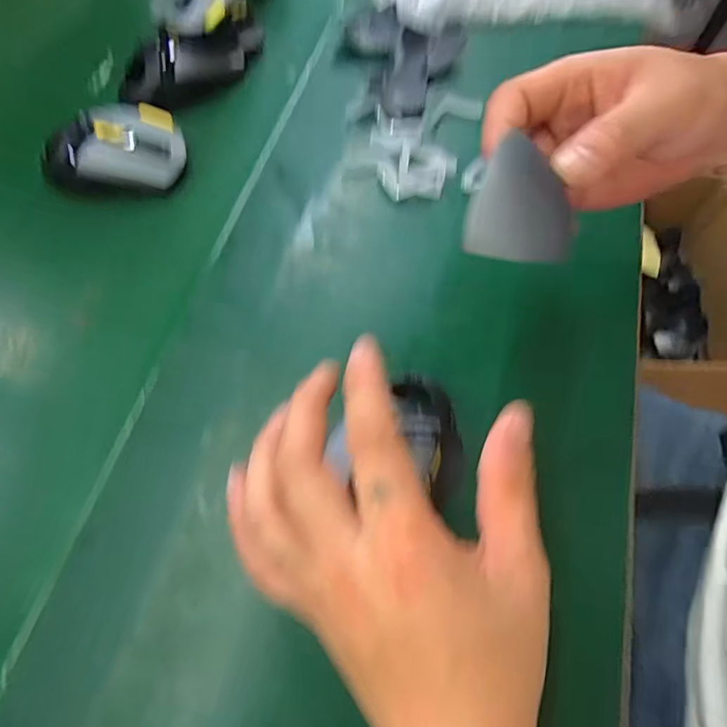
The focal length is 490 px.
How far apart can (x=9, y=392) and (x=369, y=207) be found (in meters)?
0.663

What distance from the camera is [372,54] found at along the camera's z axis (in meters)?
0.462

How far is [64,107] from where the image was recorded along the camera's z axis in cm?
67.0

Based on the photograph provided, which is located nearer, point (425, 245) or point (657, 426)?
point (425, 245)

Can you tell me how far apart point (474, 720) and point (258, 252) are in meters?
0.302

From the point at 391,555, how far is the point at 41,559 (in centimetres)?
69.7

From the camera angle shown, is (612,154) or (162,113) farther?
(162,113)

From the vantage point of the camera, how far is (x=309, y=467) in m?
0.202

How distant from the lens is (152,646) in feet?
0.824

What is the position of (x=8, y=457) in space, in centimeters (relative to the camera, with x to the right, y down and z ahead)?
(-51.6, 13.6, 71.6)

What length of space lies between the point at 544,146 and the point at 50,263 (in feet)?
2.525

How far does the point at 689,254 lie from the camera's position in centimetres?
84.1

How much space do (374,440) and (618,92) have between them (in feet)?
0.683

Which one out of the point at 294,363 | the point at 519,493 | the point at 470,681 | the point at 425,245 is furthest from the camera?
the point at 425,245

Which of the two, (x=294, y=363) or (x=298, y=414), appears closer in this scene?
(x=298, y=414)

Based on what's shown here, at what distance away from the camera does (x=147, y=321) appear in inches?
33.48

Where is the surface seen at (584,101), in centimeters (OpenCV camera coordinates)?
(10.9, -13.0, 24.4)

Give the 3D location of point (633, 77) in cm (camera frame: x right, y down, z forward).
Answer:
(13.0, -13.7, 23.7)

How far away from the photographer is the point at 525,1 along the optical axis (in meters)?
0.479

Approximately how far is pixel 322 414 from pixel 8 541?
679mm

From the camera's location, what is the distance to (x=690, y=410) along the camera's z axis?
452 millimetres

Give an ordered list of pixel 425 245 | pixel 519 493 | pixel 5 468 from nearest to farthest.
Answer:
pixel 519 493
pixel 425 245
pixel 5 468

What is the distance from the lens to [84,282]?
2.590 feet
